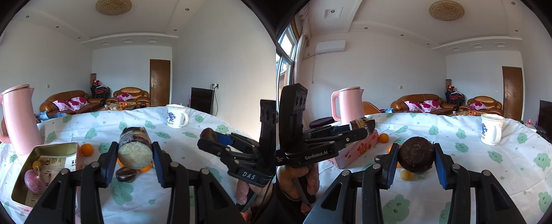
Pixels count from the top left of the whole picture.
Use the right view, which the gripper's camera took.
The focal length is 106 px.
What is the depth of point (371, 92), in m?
2.528
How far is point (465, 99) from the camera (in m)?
4.070
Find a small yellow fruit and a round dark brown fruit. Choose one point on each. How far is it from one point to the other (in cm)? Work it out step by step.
Small yellow fruit: at (407, 175), depth ≈ 18.8 cm
Round dark brown fruit: at (416, 154), depth ≈ 10.0 cm
Gap in the image plane ≈ 8.0 cm
Depth gap = 18.8 − 10.0 = 8.8 cm
Straight-line distance = √(gap in the image plane² + depth gap²) = √(8.0² + 8.8²) = 11.9 cm
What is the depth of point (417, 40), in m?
2.988
